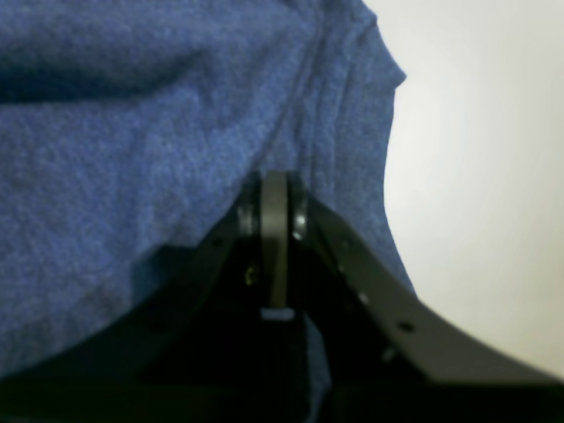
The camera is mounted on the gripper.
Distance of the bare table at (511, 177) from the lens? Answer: 14.4 centimeters
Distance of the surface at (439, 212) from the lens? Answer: 13.5 centimeters
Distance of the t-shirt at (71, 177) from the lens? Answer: 10.3 centimeters
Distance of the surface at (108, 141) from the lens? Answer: 10.7 centimeters
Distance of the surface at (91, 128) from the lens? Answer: 10.6 centimeters
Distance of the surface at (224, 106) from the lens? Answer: 11.3 centimeters
